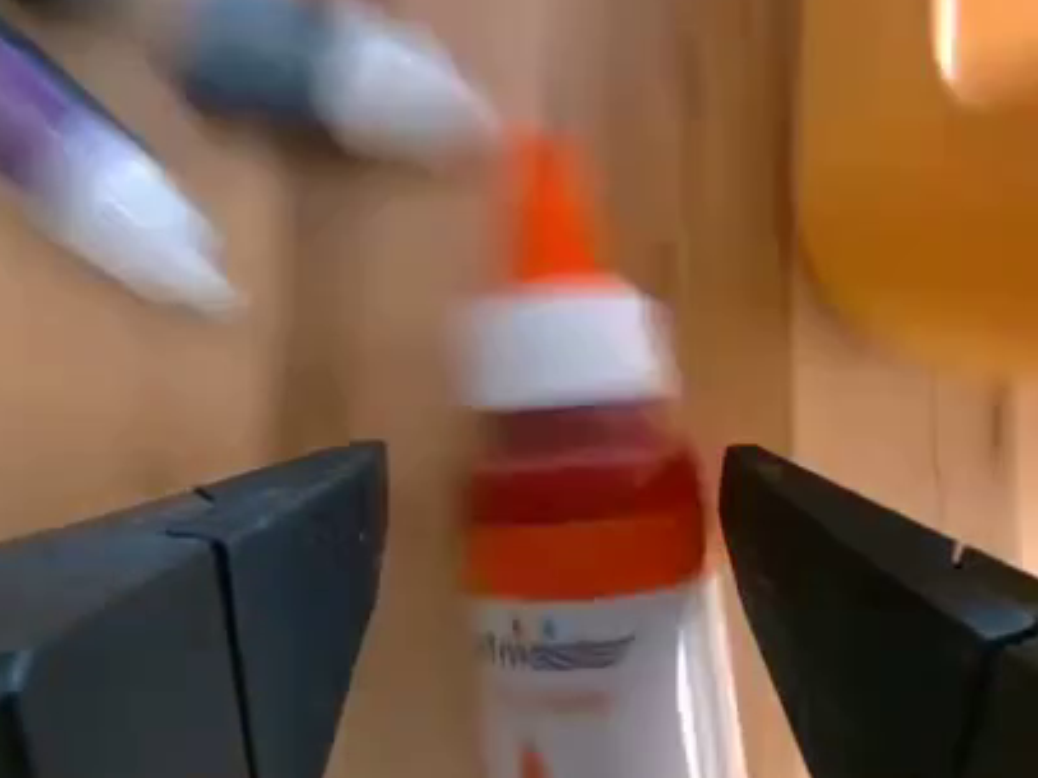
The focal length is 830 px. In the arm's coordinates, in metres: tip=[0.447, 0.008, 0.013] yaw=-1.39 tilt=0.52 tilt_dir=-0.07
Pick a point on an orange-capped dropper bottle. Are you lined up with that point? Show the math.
Orange-capped dropper bottle: at (572, 516)
Spot straight below the gripper: (565, 478)
Offset right in the picture ~ -0.002 m
Offset up in the picture ~ -0.005 m
Picture right, in the arm's axes = (cos(yaw), sin(yaw)) = (cos(-1.39), sin(-1.39)) = (0.180, -0.984)
Picture up, in the arm's axes = (-sin(yaw), cos(yaw)) = (0.984, 0.180)
Move = offset right * picture right + offset up * picture up = -0.002 * (0.180, -0.984) + (-0.005) * (0.984, 0.180) = (-0.005, 0.001) m
New position = tip + move = (0.447, 0.008) + (-0.005, 0.001) = (0.442, 0.009) m
Distance to move = sqrt((-0.005)**2 + 0.001**2) = 0.005 m
Lined up (within 0.02 m)? 0.005 < 0.02, so yes
